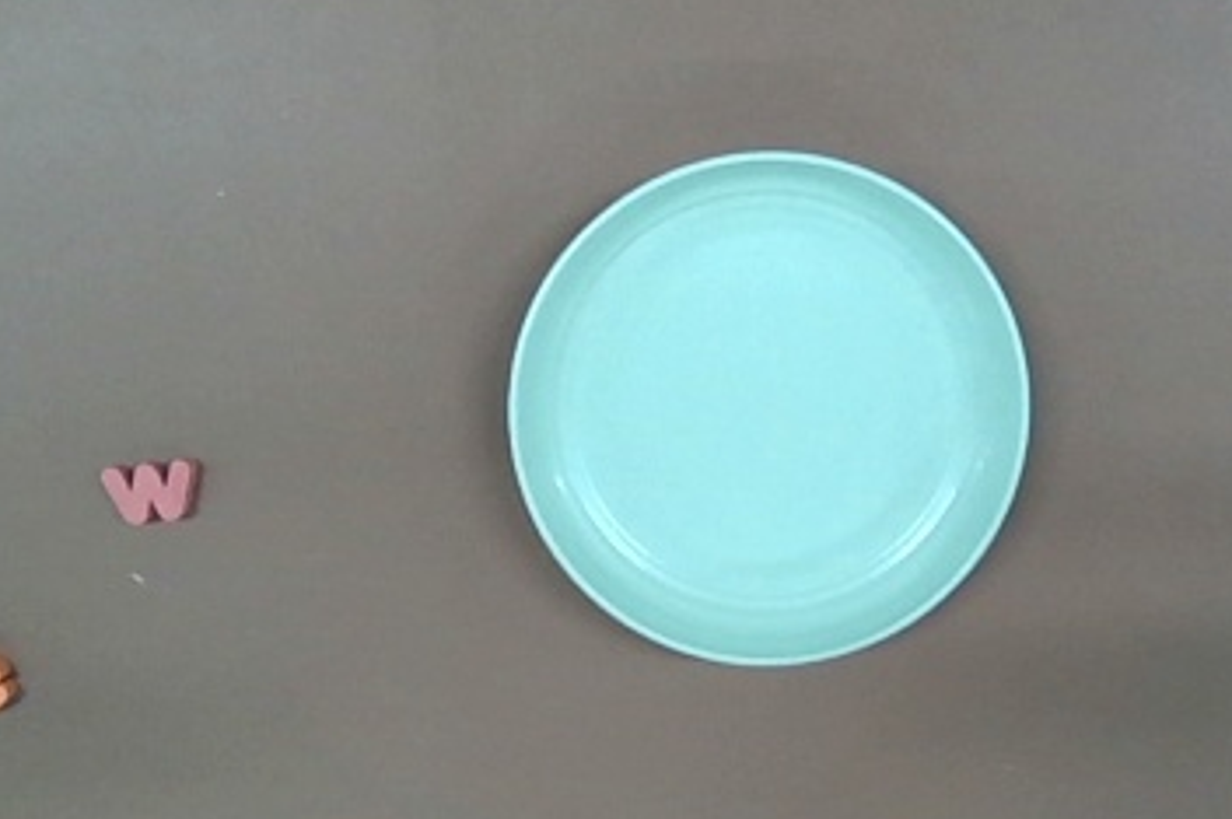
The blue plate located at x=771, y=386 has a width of twenty centimetres.
